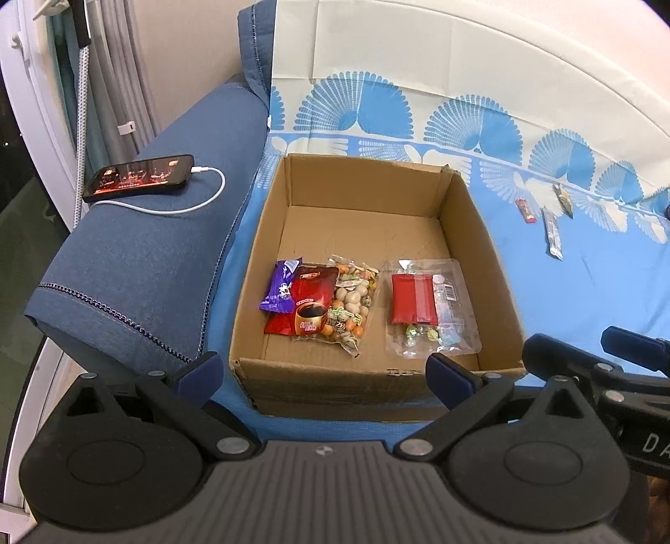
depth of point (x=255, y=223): 52.4 centimeters
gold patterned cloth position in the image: gold patterned cloth not visible
